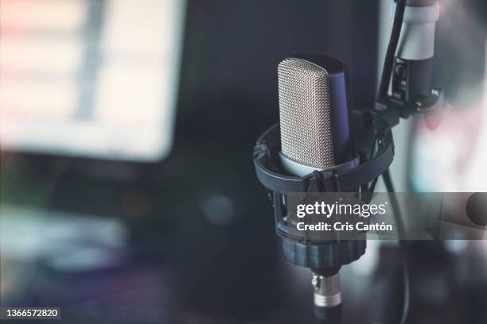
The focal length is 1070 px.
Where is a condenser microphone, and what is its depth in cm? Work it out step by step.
Location: (320, 163)
Opposite edges: (315, 55), (322, 313)
Size in the image = √((322 - 315)² + (313 - 55)²) = 258 px
Real size ≈ 18.5 cm
Distance = focal length · real size / size in the image = 1070 · 18.5 / 258 = 76.7 cm
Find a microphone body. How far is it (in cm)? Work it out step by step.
Location: (316, 134)
Opposite edges: (311, 55), (325, 308)
Size in the image = √((325 - 311)² + (308 - 55)²) = 253 px
Real size ≈ 18.0 cm
Distance = focal length · real size / size in the image = 1070 · 18.0 / 253 = 76.1 cm
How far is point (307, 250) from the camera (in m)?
0.793
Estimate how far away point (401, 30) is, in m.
0.826
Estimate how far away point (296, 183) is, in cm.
75.0
